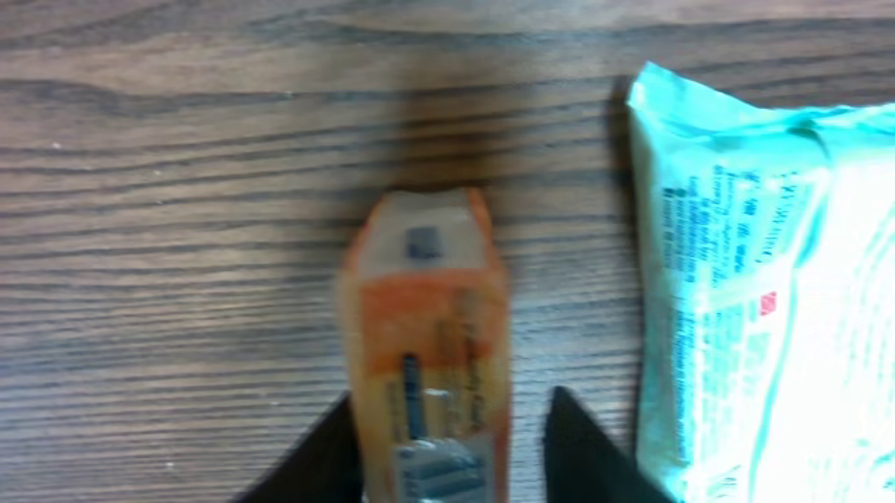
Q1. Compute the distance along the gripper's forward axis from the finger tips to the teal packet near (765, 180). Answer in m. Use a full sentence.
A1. Projected onto the approach axis, the distance from the fingertips to the teal packet near (765, 180) comes to 0.008 metres.

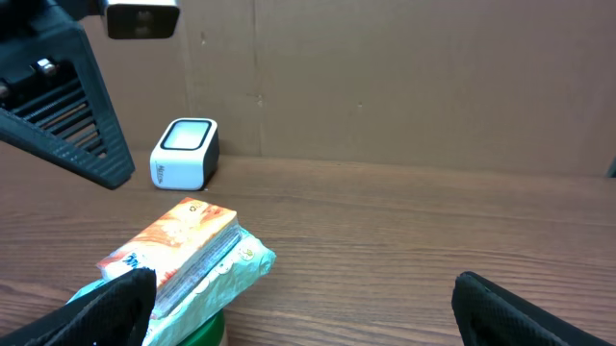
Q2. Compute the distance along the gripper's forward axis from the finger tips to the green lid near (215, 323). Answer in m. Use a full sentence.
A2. Projected onto the approach axis, the distance from the fingertips to the green lid near (215, 323) comes to 0.070 metres.

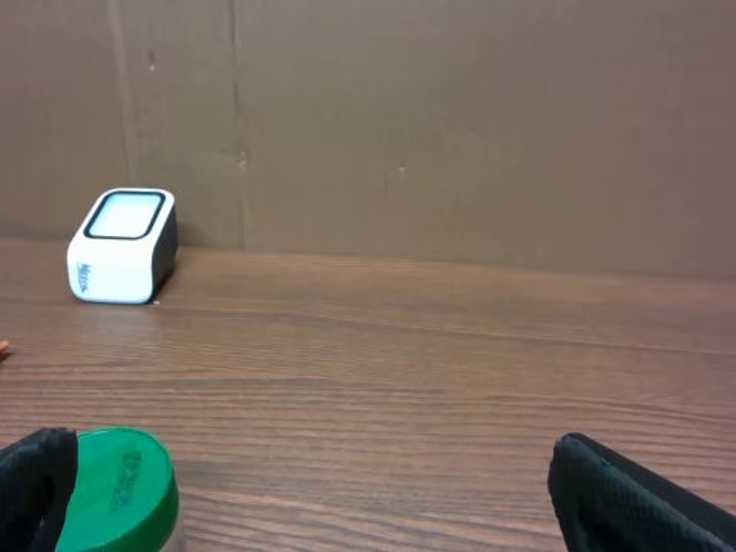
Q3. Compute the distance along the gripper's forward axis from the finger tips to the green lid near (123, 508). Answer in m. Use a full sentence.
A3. Projected onto the approach axis, the distance from the fingertips to the green lid near (123, 508) comes to 0.070 metres.

